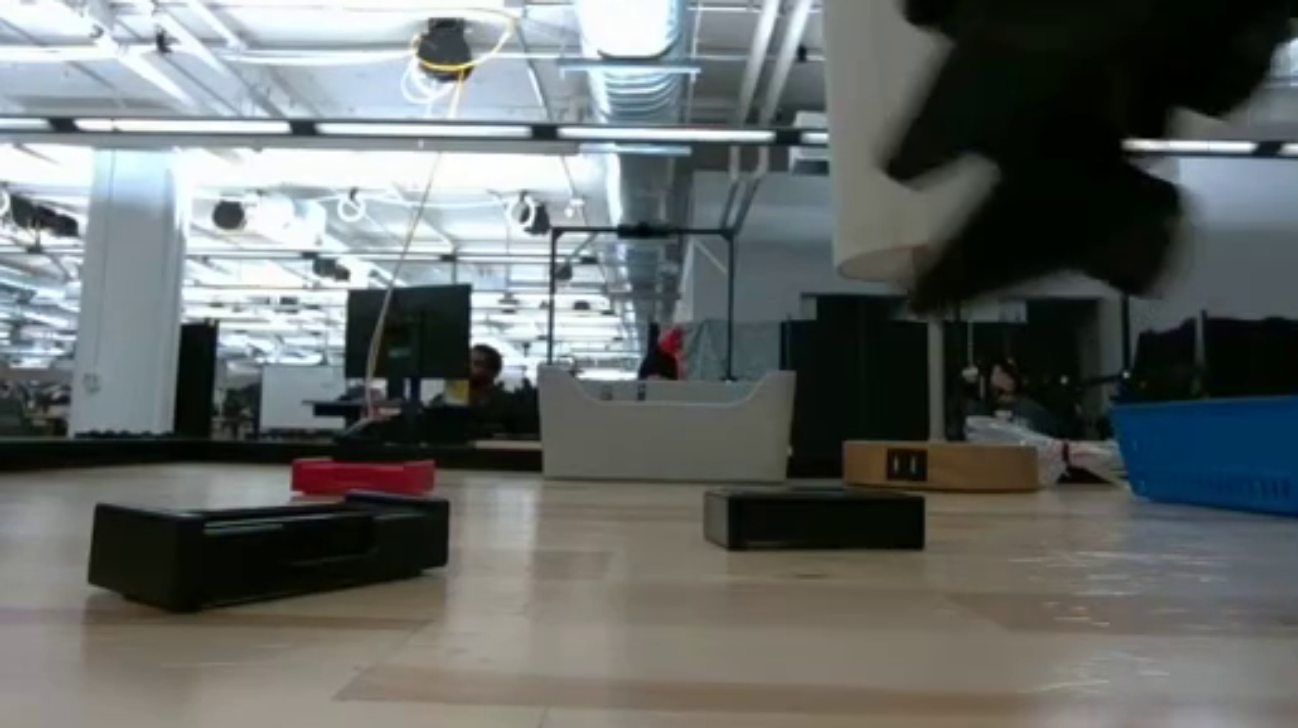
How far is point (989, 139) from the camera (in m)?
0.176
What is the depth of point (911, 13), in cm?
27.0
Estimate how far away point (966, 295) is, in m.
0.217
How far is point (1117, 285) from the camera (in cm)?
27.2
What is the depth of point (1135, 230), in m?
0.219
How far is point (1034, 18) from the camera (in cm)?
17.6
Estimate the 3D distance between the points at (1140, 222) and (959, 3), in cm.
9.3
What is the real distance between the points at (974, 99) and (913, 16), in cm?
11.2
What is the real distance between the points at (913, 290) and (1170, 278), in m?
0.089
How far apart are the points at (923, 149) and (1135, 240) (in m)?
0.087
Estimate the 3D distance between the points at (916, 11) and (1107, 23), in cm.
11.6
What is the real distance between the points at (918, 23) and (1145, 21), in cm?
11.5
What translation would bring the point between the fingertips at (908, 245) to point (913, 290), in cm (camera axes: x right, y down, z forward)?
0.8, 1.0, 2.1
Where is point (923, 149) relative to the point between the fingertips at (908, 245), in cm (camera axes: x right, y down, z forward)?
-0.5, -1.8, -2.4
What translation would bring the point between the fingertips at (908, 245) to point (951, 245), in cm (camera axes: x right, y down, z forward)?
2.0, -0.3, 2.6
